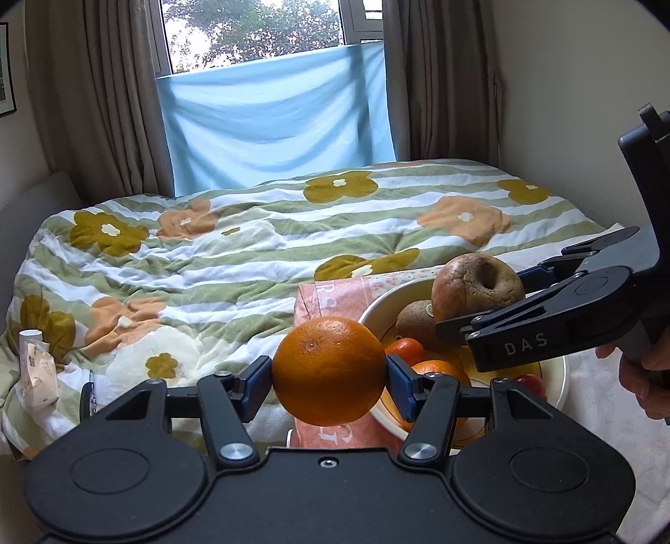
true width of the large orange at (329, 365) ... 2.0 inches
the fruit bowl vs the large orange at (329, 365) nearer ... the large orange
